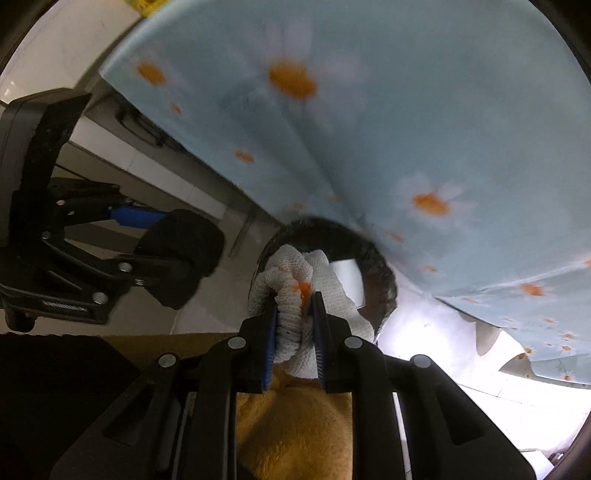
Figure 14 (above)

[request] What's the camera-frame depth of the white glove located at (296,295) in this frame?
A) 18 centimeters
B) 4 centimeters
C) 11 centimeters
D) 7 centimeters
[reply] C
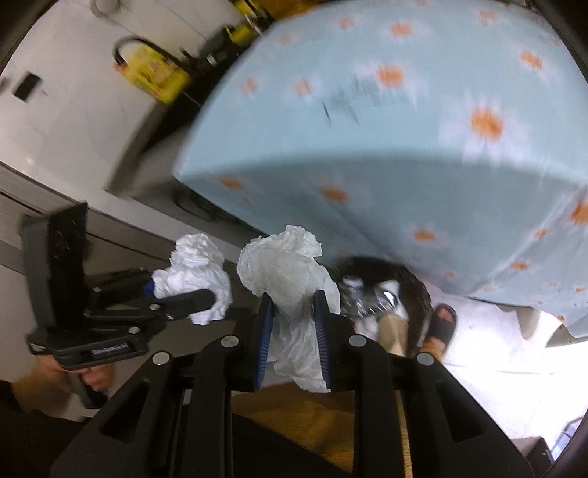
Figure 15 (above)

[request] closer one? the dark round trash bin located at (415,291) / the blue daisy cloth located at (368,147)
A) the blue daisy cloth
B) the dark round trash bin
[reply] A
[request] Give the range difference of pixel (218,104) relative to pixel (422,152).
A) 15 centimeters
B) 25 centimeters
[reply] A
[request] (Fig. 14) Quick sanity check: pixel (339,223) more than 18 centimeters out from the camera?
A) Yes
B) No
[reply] A
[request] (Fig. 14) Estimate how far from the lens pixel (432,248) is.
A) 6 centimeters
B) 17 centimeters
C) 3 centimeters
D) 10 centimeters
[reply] B
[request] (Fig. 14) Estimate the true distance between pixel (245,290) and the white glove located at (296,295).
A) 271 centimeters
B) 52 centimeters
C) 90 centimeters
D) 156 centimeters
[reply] C
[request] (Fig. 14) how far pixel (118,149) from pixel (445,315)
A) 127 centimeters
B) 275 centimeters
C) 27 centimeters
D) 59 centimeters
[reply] A
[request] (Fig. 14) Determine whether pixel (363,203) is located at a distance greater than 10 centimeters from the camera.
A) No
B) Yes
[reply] B
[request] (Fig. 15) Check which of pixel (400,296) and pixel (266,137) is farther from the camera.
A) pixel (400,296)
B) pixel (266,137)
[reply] A
